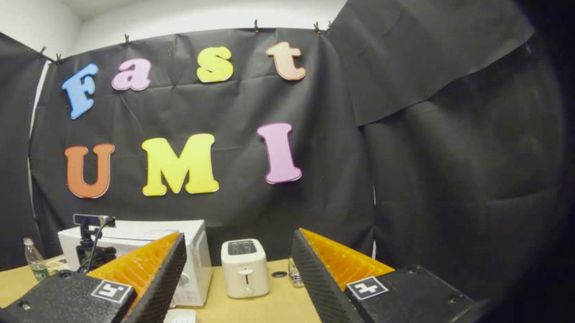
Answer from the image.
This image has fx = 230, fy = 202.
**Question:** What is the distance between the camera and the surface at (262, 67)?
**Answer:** 105.9cm

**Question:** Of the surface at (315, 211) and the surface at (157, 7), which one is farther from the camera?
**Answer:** The surface at (157, 7)

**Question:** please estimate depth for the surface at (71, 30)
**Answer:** 92.9cm

